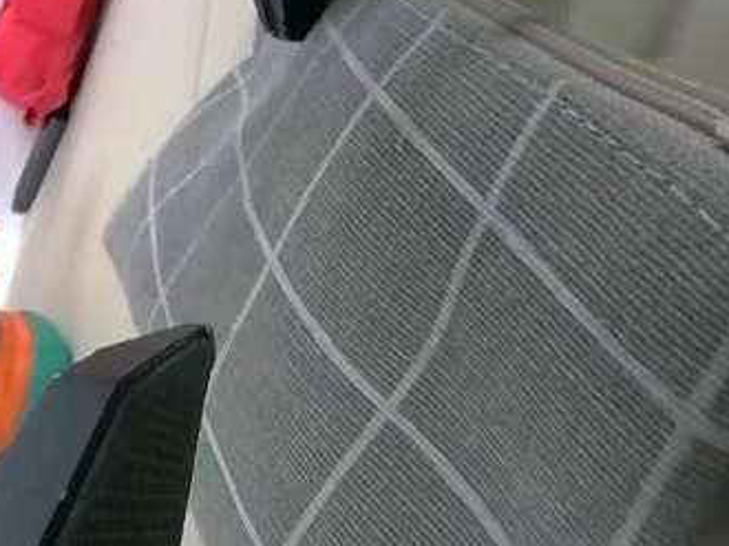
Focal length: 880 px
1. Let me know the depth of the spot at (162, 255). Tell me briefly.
Seen from the camera, the spot at (162, 255) lies at a depth of 0.212 m.
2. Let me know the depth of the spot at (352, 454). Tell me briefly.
Seen from the camera, the spot at (352, 454) lies at a depth of 0.130 m.
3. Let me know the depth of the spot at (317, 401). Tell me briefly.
Seen from the camera, the spot at (317, 401) lies at a depth of 0.140 m.
